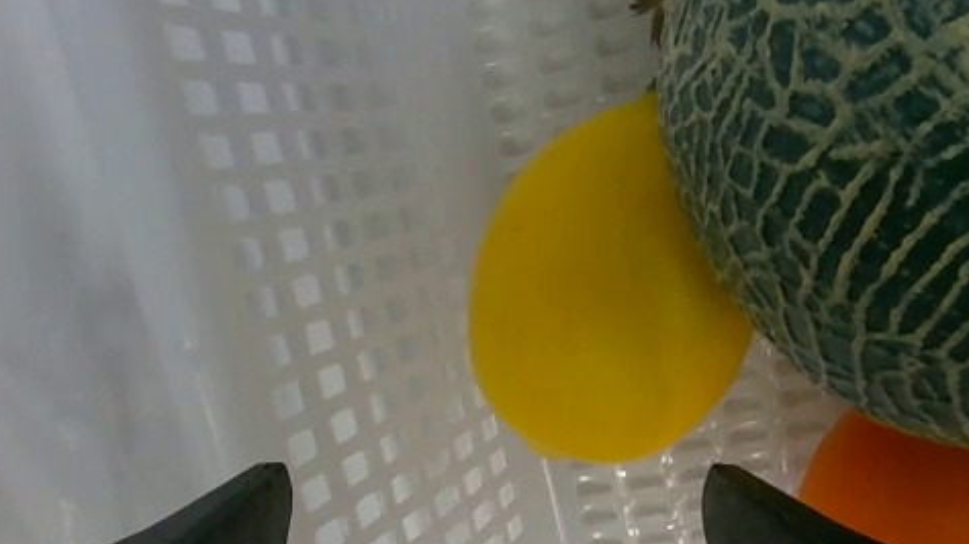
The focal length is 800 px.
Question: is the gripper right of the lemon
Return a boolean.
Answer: false

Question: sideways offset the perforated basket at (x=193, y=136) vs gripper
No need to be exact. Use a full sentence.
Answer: The TCP must translate sideways to align with the perforated basket, by 2 inches to the left.

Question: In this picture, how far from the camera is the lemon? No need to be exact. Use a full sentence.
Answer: The lemon sits 7 inches from the camera.

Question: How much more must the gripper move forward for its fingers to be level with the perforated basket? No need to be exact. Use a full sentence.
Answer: Ignoring sideways offset, the perforated basket is ahead of the fingertips along the tool axis by 2 inches.

